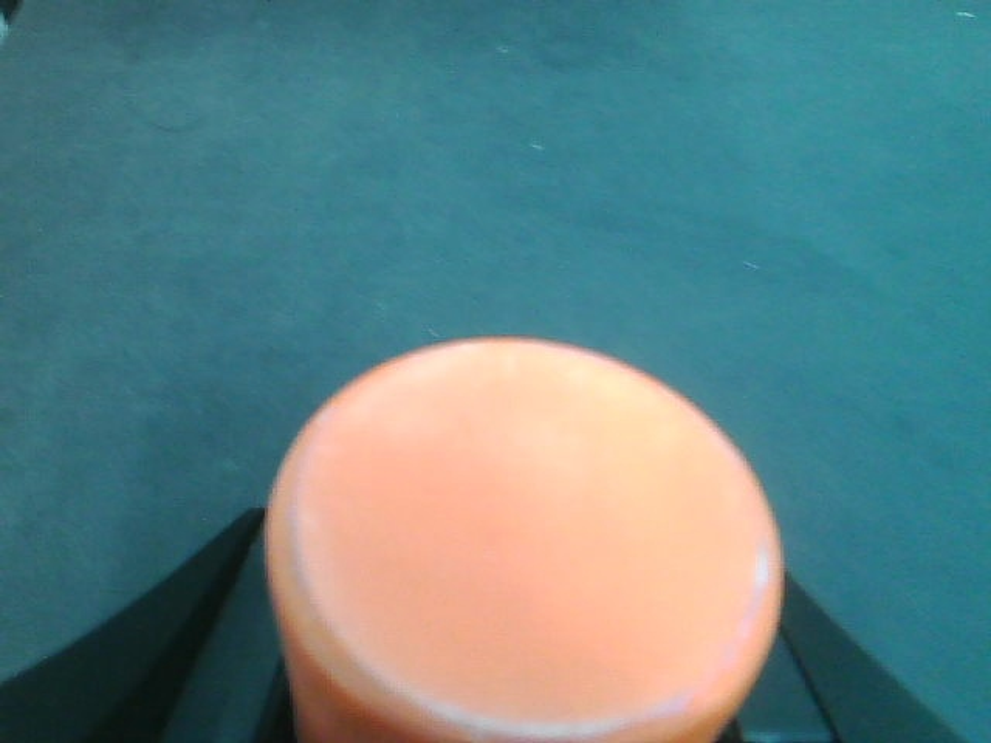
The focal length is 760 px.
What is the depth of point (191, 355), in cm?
41.4
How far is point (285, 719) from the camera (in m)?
0.089
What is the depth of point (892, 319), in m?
0.461
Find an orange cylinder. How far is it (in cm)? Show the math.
Pixel: (524, 548)
Edge pixels: (267, 540), (778, 540)
Apparent size = 778 - 267 = 511 px
Physical size ≈ 5.1 cm
Distance = focal length × physical size / apparent size = 760 × 5.1 / 511 = 7.6 cm
